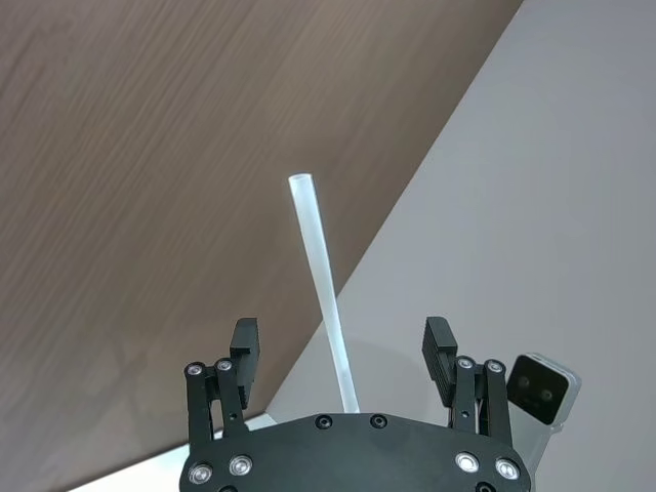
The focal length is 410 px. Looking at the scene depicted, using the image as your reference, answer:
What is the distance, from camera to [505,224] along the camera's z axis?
0.72 meters

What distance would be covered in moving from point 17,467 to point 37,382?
99 millimetres

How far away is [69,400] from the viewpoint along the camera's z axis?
13.96 inches

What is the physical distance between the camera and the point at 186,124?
0.984 ft

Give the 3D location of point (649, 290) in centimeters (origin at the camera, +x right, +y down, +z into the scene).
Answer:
(50.7, 6.7, 62.8)

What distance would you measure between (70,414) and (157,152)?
0.846 feet

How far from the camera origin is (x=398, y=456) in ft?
0.35

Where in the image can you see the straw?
[323,282]

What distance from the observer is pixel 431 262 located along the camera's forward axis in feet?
2.50

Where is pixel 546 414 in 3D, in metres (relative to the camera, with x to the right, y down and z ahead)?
(0.160, 0.121, 0.290)

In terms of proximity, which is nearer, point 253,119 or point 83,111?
point 83,111

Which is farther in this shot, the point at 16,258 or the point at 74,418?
the point at 74,418

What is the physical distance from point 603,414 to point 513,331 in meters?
0.17

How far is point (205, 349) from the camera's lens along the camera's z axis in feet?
1.65

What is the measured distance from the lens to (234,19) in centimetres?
28.5

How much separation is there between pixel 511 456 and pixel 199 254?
1.114ft

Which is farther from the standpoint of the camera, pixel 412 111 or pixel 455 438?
pixel 412 111

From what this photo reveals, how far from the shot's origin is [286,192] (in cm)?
46.1
